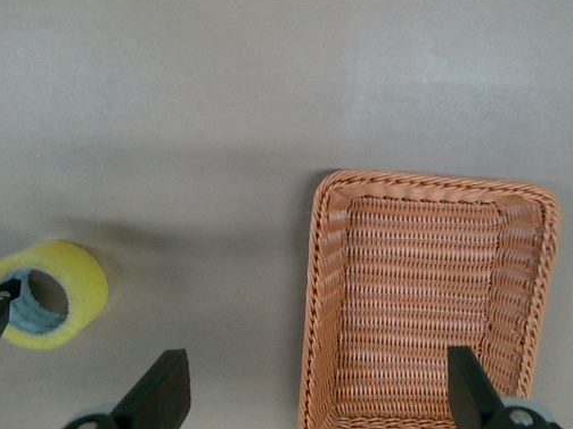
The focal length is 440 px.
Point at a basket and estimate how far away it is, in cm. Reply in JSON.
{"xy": [436, 184], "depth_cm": 42.5}
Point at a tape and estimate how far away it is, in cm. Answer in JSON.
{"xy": [79, 277], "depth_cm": 45.8}
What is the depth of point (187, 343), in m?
0.514
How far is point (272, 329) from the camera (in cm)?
50.7
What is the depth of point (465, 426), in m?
0.126
